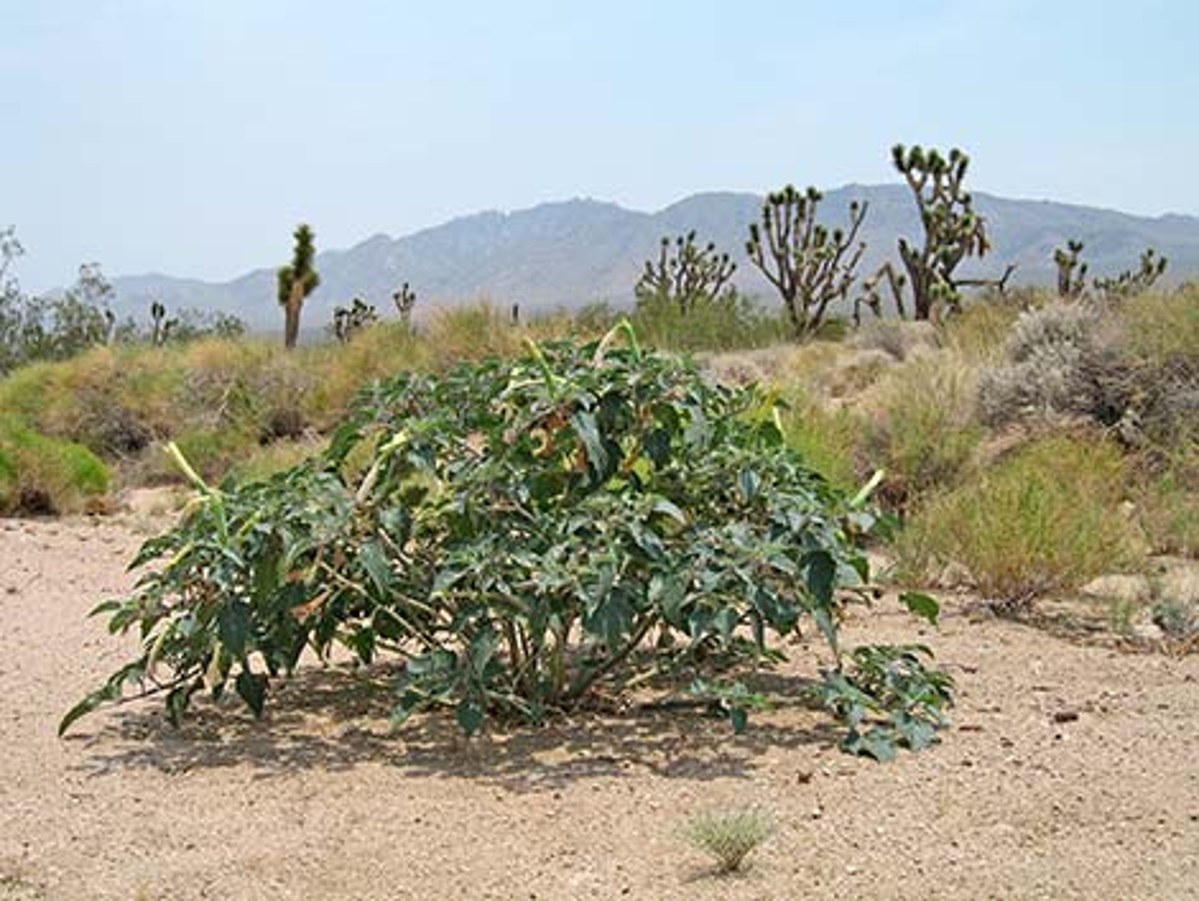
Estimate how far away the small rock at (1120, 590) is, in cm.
693.9
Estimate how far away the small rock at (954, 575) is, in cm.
712.5
